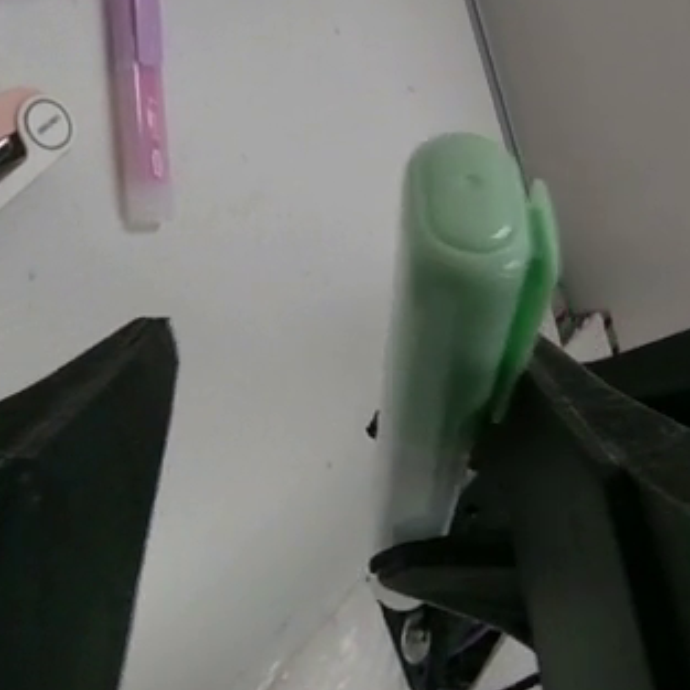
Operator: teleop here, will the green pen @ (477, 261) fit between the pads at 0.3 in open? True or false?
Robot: false
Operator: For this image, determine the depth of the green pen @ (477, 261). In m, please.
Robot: 0.094 m
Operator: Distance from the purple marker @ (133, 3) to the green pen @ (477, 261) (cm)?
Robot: 35.7 cm
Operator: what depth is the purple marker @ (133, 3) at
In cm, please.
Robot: 40.9 cm
